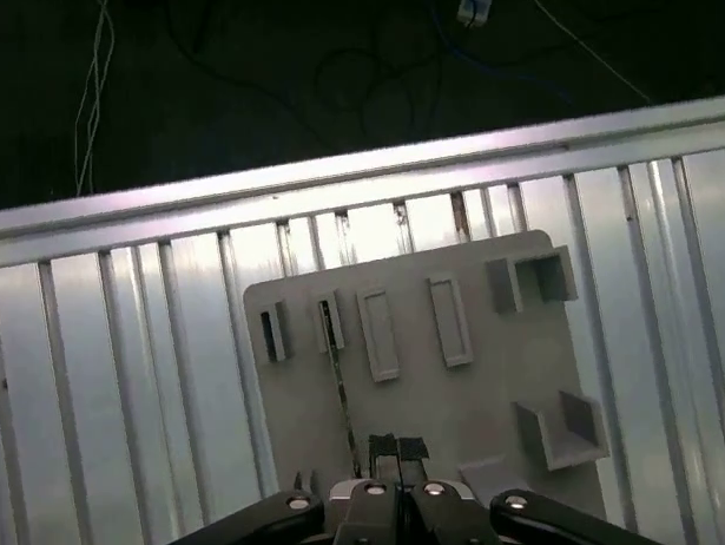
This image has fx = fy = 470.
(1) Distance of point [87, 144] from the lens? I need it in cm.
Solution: Roughly 113.2 centimeters from the viewpoint.
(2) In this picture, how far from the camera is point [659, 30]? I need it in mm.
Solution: I'd say 1189 millimeters.
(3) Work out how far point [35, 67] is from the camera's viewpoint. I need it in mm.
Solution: Maybe 1139 millimeters.
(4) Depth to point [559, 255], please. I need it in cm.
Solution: 27.4 centimeters from the camera.
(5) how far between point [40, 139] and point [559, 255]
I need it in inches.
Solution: About 50.4 inches.
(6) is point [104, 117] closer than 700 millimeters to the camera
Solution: No.
